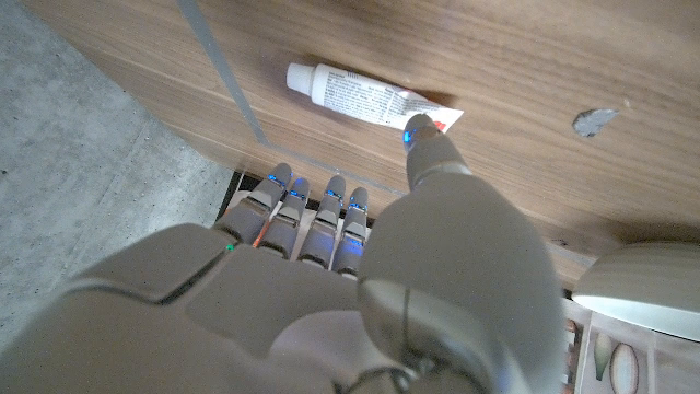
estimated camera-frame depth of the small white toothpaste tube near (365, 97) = 16.2 centimeters
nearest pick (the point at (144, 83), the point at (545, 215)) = the point at (545, 215)
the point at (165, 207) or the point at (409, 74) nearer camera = the point at (409, 74)
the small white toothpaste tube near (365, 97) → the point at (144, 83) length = 32.6 centimeters
